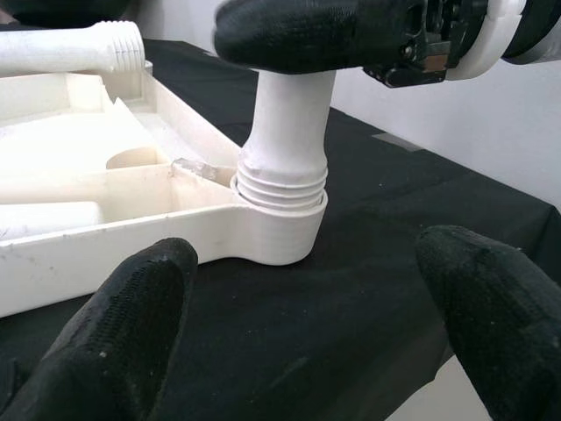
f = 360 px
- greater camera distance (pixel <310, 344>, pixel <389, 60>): pixel <310, 344>
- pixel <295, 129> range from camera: 17.4 cm
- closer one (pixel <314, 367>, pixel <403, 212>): pixel <314, 367>
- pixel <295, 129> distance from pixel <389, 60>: 5.3 cm
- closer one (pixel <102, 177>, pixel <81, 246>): pixel <81, 246>
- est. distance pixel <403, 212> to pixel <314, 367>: 18.2 cm
